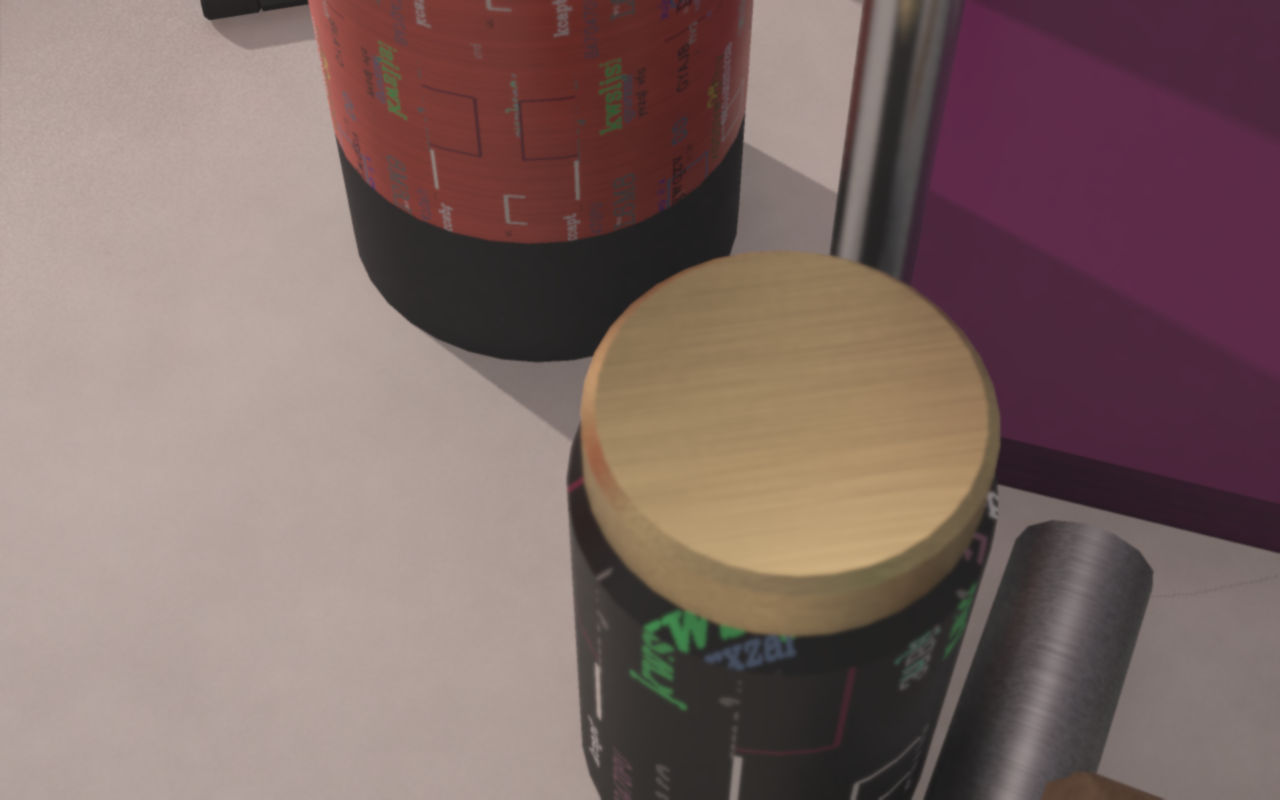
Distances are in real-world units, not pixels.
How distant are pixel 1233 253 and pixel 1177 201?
1.7 cm

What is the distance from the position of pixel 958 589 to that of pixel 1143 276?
0.492 feet

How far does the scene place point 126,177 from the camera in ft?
1.41

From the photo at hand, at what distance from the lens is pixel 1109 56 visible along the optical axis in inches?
16.84

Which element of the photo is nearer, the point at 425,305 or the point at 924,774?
the point at 924,774

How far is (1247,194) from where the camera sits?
40.4cm

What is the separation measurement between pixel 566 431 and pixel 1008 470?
0.09 meters

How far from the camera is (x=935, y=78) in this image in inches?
11.38

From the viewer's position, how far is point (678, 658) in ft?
0.86

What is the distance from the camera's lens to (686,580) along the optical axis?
0.25 metres

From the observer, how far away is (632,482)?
25.2 centimetres

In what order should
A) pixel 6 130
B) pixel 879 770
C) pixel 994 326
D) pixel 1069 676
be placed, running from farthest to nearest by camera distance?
pixel 6 130 → pixel 994 326 → pixel 1069 676 → pixel 879 770

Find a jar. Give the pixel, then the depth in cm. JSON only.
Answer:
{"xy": [776, 532], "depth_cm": 24.8}

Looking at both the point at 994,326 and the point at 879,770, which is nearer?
the point at 879,770

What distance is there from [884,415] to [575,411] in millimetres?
141

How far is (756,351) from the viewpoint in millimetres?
265

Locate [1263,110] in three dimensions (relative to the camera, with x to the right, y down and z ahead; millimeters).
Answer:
(141, -65, 418)

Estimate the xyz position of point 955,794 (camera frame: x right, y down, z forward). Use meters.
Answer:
(0.054, 0.067, 0.317)
